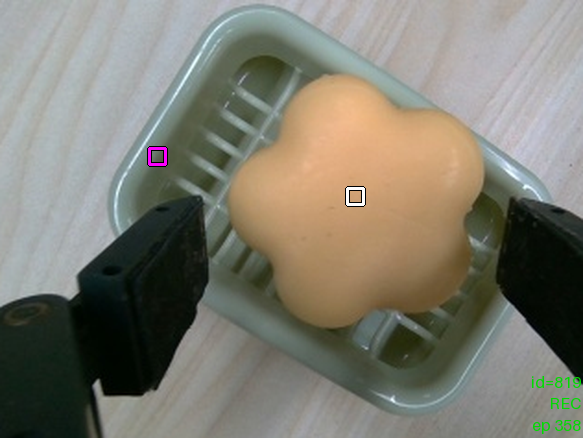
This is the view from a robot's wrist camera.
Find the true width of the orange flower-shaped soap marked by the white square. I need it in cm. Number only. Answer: 5.3
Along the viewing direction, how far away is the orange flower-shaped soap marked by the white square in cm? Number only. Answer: 8.0
